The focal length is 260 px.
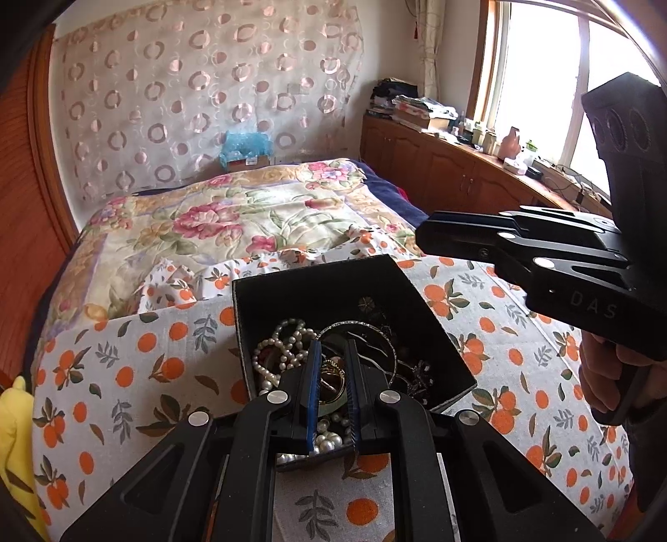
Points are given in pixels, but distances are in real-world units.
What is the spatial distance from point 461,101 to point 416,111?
1.516ft

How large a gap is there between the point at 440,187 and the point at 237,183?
116.7cm

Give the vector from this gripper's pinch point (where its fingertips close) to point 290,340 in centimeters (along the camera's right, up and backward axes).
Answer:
(-3.1, -0.7, -5.1)

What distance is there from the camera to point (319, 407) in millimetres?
149

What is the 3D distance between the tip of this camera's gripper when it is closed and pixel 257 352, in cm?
7.8

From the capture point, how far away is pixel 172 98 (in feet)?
3.682

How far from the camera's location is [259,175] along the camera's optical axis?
1.127m

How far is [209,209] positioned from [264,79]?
47.88 inches

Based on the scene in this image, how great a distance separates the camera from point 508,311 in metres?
0.255

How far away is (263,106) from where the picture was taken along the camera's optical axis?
1.492 meters

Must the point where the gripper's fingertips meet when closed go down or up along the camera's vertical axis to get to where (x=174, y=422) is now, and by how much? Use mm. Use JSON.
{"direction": "down", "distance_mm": 69}

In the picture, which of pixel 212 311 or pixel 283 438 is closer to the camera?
pixel 283 438

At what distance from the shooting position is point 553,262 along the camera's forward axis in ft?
0.228

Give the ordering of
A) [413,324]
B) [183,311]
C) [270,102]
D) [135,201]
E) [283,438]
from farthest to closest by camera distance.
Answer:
[270,102], [135,201], [183,311], [413,324], [283,438]

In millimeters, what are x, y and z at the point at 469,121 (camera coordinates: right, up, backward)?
(947, 1123, -1335)

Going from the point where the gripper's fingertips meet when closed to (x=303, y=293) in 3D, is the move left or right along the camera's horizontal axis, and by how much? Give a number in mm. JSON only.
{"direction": "left", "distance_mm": 23}

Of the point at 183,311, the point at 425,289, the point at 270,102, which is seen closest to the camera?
the point at 183,311

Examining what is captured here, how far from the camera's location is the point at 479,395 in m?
0.181

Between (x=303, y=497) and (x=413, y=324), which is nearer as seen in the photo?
(x=303, y=497)

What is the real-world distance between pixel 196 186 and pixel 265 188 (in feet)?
1.156

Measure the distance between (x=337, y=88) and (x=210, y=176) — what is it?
46.66 inches

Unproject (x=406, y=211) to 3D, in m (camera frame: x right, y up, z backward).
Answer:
(0.303, 0.299, -1.007)

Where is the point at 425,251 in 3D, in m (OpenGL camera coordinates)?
(0.048, 0.017, -0.127)

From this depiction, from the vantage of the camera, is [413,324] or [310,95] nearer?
[413,324]

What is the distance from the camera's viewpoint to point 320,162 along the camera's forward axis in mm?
1288

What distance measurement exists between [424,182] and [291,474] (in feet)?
5.639

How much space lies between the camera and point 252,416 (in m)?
0.069
